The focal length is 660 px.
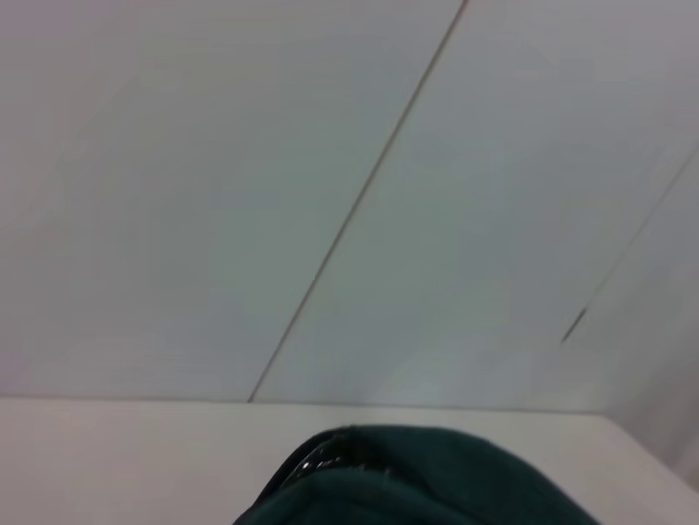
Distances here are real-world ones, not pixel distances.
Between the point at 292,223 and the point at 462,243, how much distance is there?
0.175 metres

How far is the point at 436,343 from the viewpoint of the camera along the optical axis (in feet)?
2.028

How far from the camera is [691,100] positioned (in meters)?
0.624

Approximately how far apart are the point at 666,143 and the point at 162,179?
1.622 feet

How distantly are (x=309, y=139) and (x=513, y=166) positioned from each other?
0.200 metres

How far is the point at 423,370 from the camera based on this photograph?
0.631m

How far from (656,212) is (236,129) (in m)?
0.511

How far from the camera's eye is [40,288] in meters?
0.370

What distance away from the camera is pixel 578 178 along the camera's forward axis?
59.4cm

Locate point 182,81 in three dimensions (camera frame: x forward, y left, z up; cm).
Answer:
(34.9, 8.3, 9.6)

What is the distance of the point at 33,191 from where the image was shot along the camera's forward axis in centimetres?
33.9

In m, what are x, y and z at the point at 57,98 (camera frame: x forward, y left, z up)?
(0.321, 0.136, 0.080)

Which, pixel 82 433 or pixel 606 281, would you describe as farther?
pixel 606 281

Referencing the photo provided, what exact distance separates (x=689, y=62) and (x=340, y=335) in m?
0.390

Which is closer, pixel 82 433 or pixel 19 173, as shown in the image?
pixel 19 173

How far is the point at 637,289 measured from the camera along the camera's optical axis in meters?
0.786

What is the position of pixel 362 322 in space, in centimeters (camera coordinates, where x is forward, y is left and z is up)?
(53.9, -1.6, -4.6)

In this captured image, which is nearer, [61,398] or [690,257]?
[61,398]

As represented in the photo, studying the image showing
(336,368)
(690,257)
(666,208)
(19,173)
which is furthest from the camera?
(690,257)

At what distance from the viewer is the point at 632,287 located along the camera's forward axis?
77.5 centimetres

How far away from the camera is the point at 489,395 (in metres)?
0.735

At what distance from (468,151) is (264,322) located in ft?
0.642

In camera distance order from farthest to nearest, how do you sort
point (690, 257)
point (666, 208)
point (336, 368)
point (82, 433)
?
point (690, 257) > point (666, 208) > point (336, 368) > point (82, 433)
